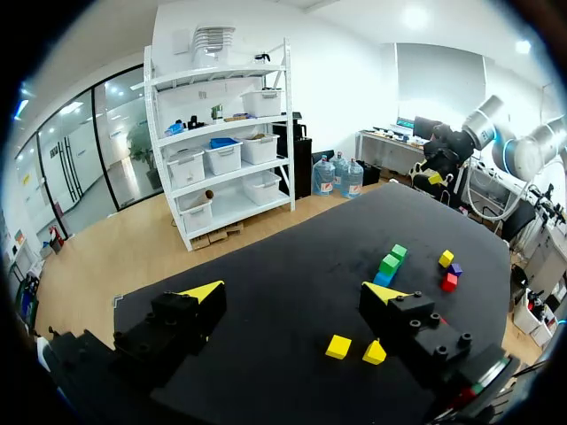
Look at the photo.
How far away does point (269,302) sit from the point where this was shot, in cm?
33 cm

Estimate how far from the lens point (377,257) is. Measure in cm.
42 cm

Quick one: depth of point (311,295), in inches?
13 in

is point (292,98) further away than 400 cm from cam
no

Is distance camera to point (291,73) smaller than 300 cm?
yes

